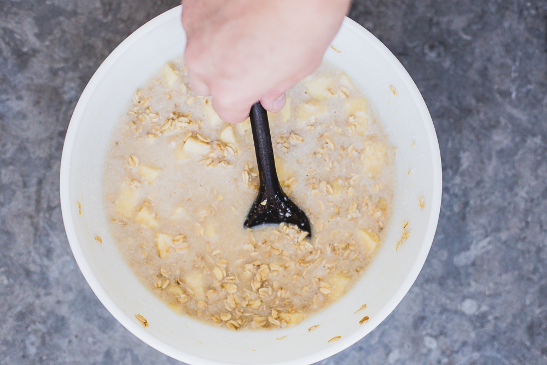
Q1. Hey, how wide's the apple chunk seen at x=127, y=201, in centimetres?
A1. around 1.4 cm

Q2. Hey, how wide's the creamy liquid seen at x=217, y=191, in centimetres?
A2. around 20.4 cm

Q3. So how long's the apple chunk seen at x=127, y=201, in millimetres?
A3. around 24 mm

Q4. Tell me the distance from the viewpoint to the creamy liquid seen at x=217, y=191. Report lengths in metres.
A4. around 0.400 m

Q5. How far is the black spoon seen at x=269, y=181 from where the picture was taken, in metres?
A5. around 0.383 m

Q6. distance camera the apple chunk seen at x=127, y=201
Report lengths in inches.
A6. around 15.9 in

